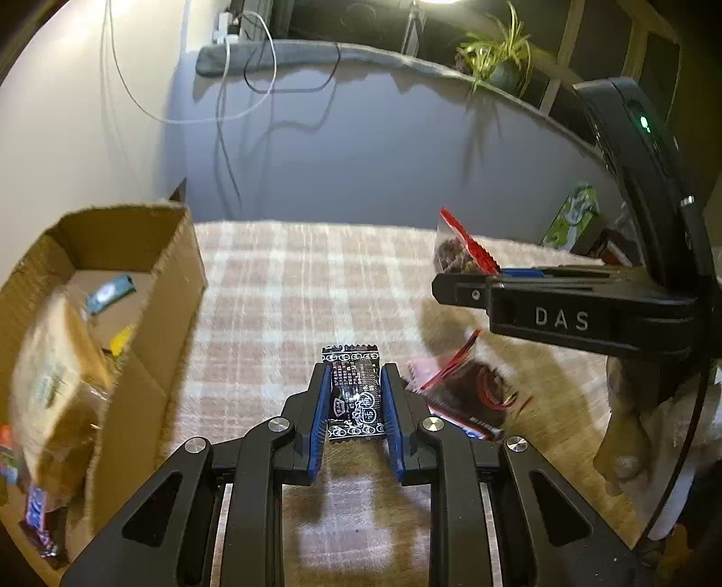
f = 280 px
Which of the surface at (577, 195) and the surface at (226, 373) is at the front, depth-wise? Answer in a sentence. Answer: Comparing how far the surface at (577, 195) and the surface at (226, 373) are from the camera, the nearer is the surface at (226, 373).
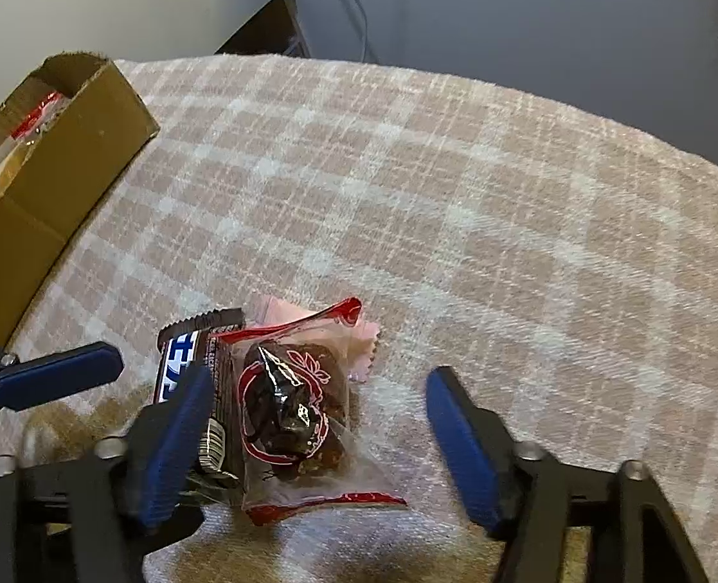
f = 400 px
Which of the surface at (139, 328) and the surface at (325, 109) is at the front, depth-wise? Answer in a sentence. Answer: Comparing how far the surface at (139, 328) and the surface at (325, 109) are from the camera, the nearer is the surface at (139, 328).
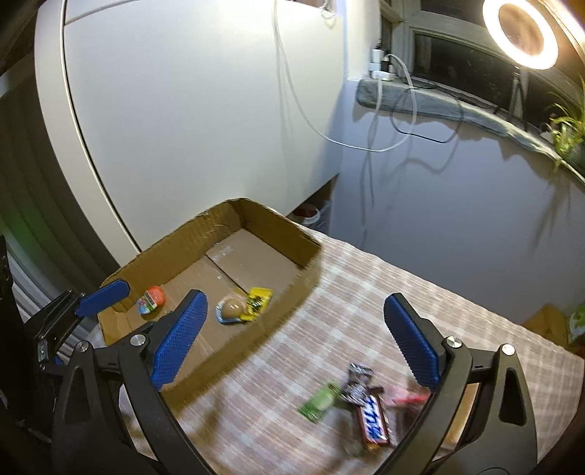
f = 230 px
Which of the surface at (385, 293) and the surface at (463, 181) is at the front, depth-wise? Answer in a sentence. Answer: Comparing how far the surface at (385, 293) and the surface at (463, 181) are from the camera, the nearer is the surface at (385, 293).
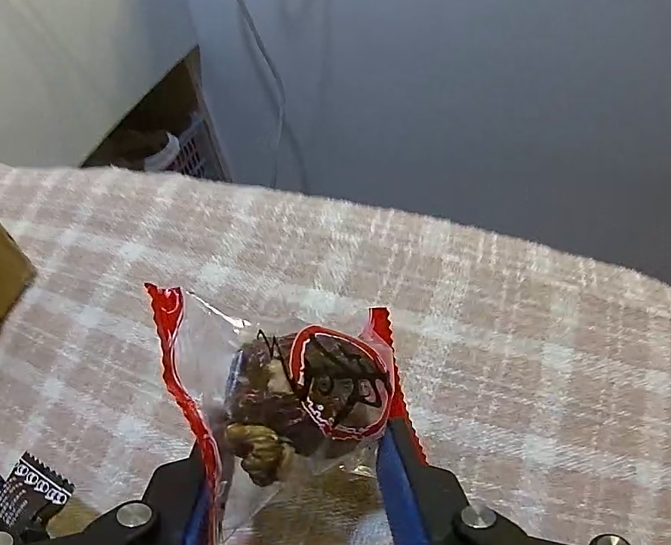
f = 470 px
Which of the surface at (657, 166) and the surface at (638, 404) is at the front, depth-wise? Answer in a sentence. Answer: Comparing how far the surface at (657, 166) and the surface at (638, 404) are from the camera, the nearer is the surface at (638, 404).
